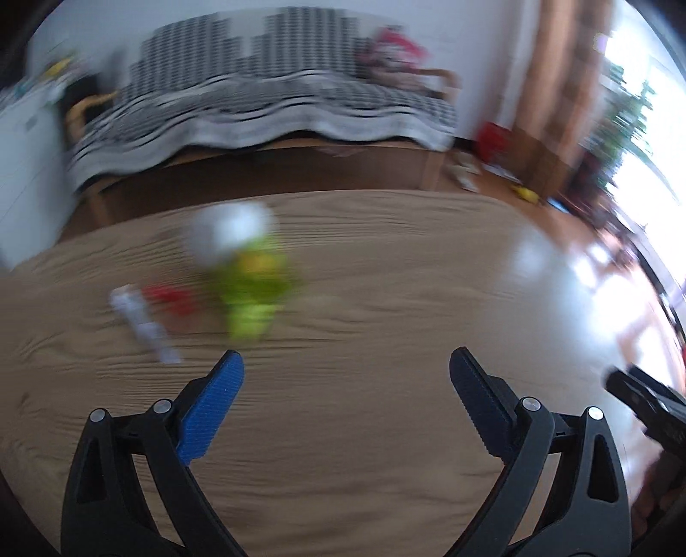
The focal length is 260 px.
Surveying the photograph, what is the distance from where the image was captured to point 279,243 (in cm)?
29.5

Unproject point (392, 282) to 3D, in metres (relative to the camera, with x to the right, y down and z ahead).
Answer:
(0.050, 0.005, 0.277)

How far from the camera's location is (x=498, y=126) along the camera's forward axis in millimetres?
1719

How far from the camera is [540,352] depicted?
0.775 feet

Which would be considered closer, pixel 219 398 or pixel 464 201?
pixel 219 398

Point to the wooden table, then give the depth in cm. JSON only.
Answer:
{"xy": [407, 291], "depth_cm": 27.2}

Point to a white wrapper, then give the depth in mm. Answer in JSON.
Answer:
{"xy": [144, 321], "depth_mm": 205}

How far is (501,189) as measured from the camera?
1.525m

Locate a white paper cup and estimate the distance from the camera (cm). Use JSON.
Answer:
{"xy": [230, 234], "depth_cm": 21.6}

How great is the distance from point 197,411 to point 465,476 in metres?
0.208

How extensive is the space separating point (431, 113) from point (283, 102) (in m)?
0.596

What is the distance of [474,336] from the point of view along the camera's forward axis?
0.244m

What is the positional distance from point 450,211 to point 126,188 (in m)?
1.676

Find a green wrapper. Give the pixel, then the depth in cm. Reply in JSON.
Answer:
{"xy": [253, 300], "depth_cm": 20.2}

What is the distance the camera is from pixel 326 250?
0.295 metres

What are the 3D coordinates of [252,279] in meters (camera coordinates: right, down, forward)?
(-0.072, 0.001, 0.197)

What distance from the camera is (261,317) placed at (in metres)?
0.218

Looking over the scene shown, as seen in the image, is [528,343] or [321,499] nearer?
[321,499]

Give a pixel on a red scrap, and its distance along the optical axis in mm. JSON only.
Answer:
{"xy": [171, 297], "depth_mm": 229}

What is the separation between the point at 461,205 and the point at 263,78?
1.170 m

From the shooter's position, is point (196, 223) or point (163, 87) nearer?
point (196, 223)

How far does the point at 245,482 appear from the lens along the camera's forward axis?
0.138m
